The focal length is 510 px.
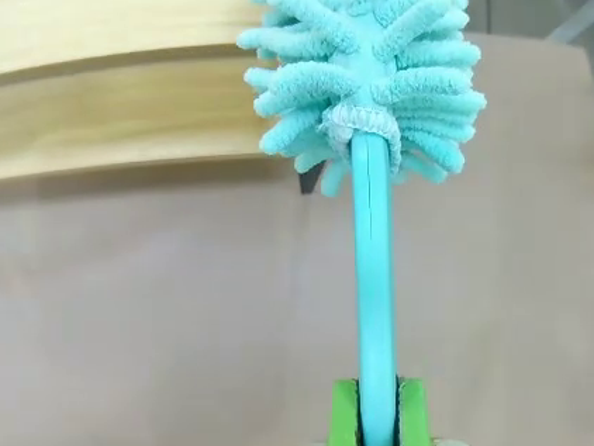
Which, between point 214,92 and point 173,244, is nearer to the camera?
point 214,92

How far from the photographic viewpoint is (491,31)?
155.1 centimetres

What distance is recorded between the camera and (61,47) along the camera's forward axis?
0.684ft

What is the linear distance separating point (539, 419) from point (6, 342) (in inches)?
25.16

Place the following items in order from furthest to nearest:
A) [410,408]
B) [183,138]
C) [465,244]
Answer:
1. [465,244]
2. [183,138]
3. [410,408]

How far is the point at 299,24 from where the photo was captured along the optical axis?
0.136 meters

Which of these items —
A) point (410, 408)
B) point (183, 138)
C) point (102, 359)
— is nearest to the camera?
point (410, 408)

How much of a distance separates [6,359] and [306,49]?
0.541 m

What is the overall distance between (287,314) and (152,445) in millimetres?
209

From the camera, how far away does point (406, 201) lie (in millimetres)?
566

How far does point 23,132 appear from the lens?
1.256ft

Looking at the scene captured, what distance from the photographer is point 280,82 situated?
0.428ft

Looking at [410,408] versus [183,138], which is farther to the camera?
[183,138]

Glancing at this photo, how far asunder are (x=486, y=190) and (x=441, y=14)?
48.9 cm

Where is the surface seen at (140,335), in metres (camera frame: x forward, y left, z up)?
(0.523, 0.170, -0.117)

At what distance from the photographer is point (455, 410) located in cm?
53.5

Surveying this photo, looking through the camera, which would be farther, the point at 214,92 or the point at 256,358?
the point at 256,358

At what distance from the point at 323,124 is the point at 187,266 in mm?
428

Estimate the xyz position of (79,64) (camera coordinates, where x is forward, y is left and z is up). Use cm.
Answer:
(21.3, 10.0, 7.3)

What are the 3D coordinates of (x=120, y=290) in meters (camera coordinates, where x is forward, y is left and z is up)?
(0.529, 0.192, -0.070)

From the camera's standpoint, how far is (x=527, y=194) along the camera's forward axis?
0.579 meters

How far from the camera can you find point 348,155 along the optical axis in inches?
5.30
